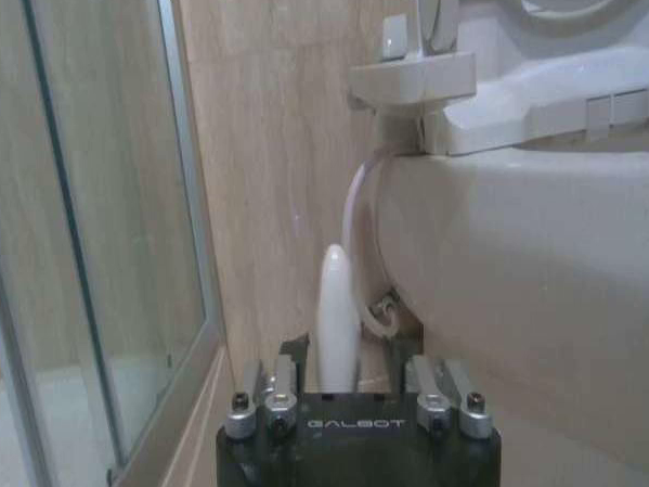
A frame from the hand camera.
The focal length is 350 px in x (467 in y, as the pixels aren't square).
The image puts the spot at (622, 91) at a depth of 16.5 inches.
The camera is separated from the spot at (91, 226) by 19.6 inches.
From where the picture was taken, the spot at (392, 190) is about 20.4 inches away.
